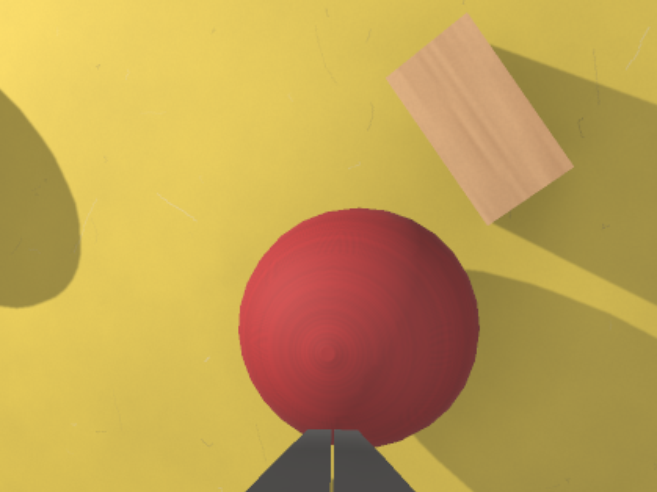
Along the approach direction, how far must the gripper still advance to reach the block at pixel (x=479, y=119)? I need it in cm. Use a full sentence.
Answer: Along the tool axis, the block at pixel (x=479, y=119) sits beyond the tool tip by 3.9 cm.
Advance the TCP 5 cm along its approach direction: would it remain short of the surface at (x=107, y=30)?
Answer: Yes
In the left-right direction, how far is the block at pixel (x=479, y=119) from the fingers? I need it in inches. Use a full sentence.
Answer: The lateral offset of the block at pixel (x=479, y=119) from the gripper fingertips is 1.5 in right.
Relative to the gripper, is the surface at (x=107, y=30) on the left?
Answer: Yes
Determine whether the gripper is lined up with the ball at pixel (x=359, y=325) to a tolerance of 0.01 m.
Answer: No
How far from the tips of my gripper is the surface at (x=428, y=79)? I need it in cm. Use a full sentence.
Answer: From the end effector fingertips to the surface at (x=428, y=79) it is 9.7 cm.
